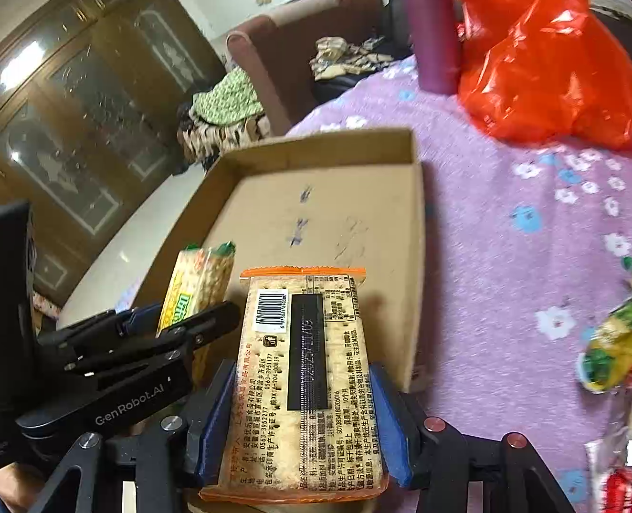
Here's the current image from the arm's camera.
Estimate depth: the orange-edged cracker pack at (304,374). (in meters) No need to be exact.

0.11 m.

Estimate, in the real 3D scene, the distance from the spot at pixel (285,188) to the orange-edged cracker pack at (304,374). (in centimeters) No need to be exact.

21 cm.

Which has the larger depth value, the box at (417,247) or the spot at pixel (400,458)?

The box at (417,247).

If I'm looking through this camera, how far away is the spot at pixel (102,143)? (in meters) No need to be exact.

2.13 m.

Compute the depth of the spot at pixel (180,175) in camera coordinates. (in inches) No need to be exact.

104 in.

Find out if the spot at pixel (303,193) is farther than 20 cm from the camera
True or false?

True.

